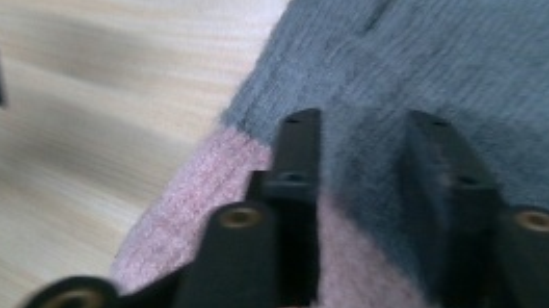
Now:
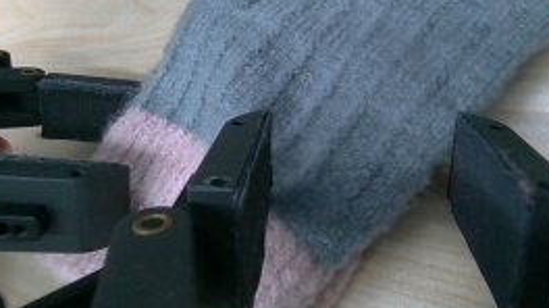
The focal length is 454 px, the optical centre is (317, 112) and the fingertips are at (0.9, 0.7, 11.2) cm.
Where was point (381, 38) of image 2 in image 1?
[517, 105]
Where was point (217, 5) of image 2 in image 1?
[325, 23]
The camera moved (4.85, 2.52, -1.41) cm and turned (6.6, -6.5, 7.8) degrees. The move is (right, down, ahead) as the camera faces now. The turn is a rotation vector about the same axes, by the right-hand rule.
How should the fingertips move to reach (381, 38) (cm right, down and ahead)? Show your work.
Same point in image 1: (517, 105)
Lens distortion: small
Without the rotation = (517, 105) rotated by (-6.6, 6.5, -7.8) degrees = (583, 126)
Shift in x = 583 − 381 = 202 px
Pixels from centre = 583 − 317 = 266 px
Depth = (focal length × move right − pixels from centre × move ahead) / shift = (454 × 4.85 − 266 × (-1.41)) / 202 = (2201.9 − (-375.06)) / 202 = 2576.96 / 202 = 12.8 cm
Right of the camera = (x − centre x) × depth / focal length = (381 − 317) × 12.8 / 454 = 1.8 cm
Down from the camera = (y − centre y) × depth / focal length = (38 − 112) × 12.8 / 454 = -2.1 cm
Offset = (right, down, depth) − fingertips = (1.8, -2.1, 12.8) − (0.9, 0.7, 11.2) = (0.9, -2.8, 1.6) cm
Would closing now pinch that exact spot? no
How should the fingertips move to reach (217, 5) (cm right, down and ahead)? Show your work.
Same point in image 1: (325, 23)
Lens distortion: small
Without the rotation = (325, 23) rotated by (-6.6, 6.5, -7.8) degrees = (368, 72)
Shift in x = 368 − 217 = 151 px
Pixels from centre = 368 − 317 = 51 px
Depth = (focal length × move right − pixels from centre × move ahead) / shift = (454 × 4.85 − 51 × (-1.41)) / 151 = (2201.9 − (-71.91)) / 151 = 2273.81 / 151 = 15.1 cm
Right of the camera = (x − centre x) × depth / focal length = (217 − 317) × 15.1 / 454 = -3.3 cm
Down from the camera = (y − centre y) × depth / focal length = (5 − 112) × 15.1 / 454 = -3.6 cm
Offset = (right, down, depth) − fingertips = (-3.3, -3.6, 15.1) − (0.9, 0.7, 11.2) = (-4.2, -4.3, 3.9) cm
Would closing now pinch that exact spot? no
